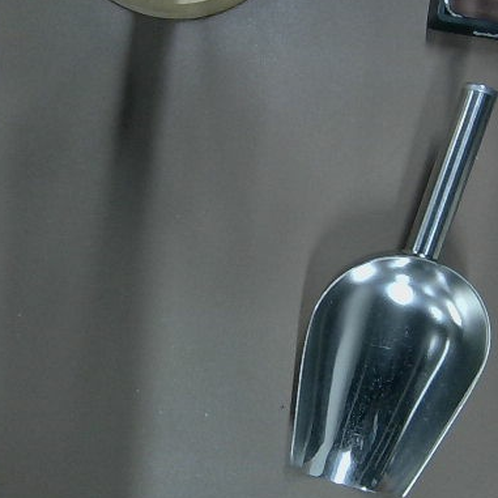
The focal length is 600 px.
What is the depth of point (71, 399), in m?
0.358
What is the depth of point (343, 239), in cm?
36.3
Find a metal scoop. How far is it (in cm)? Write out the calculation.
Location: (398, 333)
Edge pixels: (366, 261), (489, 333)
Apparent span = √((489 − 366)² + (333 − 261)²) = 143 px
True span ≈ 7.6 cm
Depth = focal length × true span ÷ apparent span = 600 × 7.6 ÷ 143 = 31.9 cm
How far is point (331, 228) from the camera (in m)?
0.363
